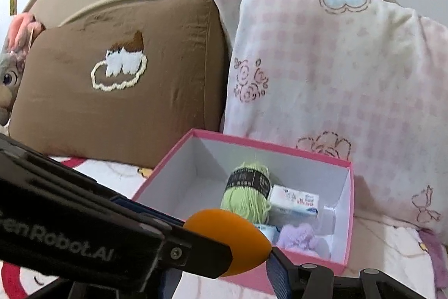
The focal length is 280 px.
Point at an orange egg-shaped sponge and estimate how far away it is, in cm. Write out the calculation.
Location: (250, 247)
Opposite edges: (206, 209), (253, 268)
Span in the image = √((253 − 206)² + (268 − 209)²) = 75 px
True span ≈ 3.9 cm
Depth = focal length × true span ÷ span in the image = 280 × 3.9 ÷ 75 = 14.6 cm
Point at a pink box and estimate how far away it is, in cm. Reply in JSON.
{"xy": [187, 182], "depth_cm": 53.4}
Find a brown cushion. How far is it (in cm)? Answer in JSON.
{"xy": [170, 46], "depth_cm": 45.7}
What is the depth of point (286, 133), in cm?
46.5
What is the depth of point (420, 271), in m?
0.362
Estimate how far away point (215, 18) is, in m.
0.443
